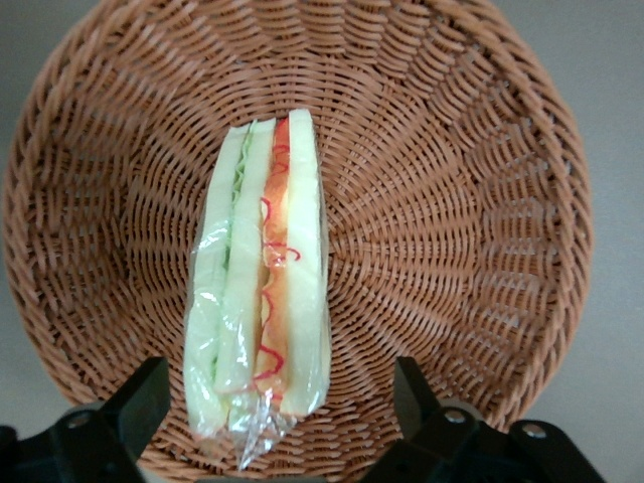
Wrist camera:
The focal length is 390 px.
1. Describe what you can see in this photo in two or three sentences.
A round, brown wicker basket sits on a plain grey surface, seen from above. Inside it, left of centre, lies a sandwich in clear plastic wrap, with white bread, a green filling and an orange-red filling with red sauce. Two black gripper fingers show at the bottom of the view.
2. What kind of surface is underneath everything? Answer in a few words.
A plain grey surface
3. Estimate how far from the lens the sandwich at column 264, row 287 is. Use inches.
6.0 inches
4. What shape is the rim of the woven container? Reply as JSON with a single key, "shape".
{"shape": "round"}
